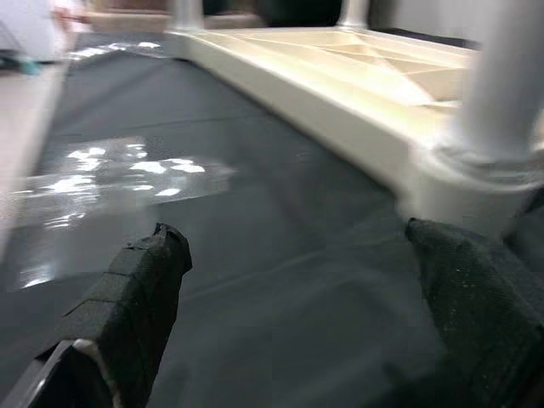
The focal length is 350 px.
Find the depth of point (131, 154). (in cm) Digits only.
25.0
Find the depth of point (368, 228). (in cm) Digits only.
19.1
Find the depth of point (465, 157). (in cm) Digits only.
14.9
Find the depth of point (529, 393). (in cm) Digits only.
6.1
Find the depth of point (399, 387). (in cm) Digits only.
11.7
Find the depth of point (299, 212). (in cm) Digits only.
20.1
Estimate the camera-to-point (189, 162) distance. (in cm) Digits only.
24.4
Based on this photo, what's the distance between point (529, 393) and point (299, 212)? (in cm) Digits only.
14.6
